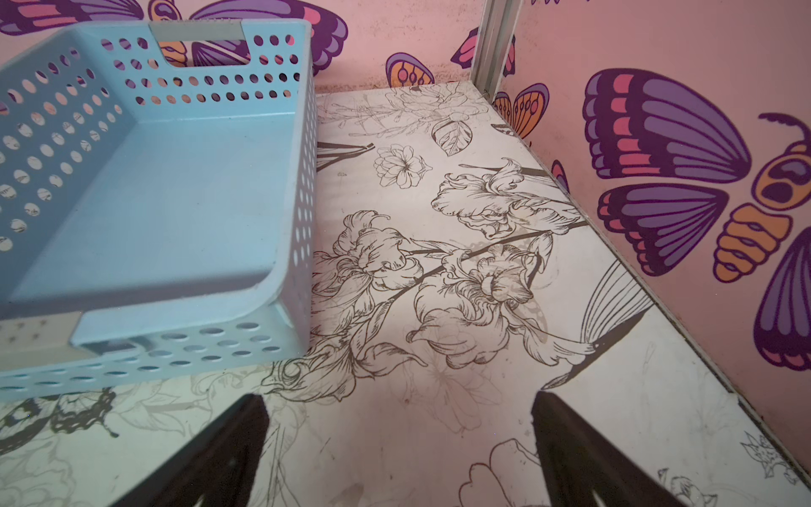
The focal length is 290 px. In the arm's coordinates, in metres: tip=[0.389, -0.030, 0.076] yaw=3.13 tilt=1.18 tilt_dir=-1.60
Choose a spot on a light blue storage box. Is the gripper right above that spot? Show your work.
Light blue storage box: at (159, 161)
Spot straight below the gripper: (394, 447)
Gap right in the image ≈ -0.233 m
Gap up in the image ≈ 0.216 m
Image right, in the arm's axes = (cos(yaw), sin(yaw)) = (cos(3.13), sin(3.13)) = (-1.000, 0.012)
Image up, in the arm's axes = (-sin(yaw), cos(yaw)) = (-0.012, -1.000)
Move = gap right × image right + gap up × image up = -0.233 × (-1.000, 0.012) + 0.216 × (-0.012, -1.000) = (0.230, -0.219) m
Target = tip + move = (0.389, -0.030) + (0.230, -0.219) = (0.619, -0.249) m
Length of the move = √(0.230² + (-0.219)²) = 0.318 m
Lined up (within 0.02 m)? 0.318 ≥ 0.02, so no
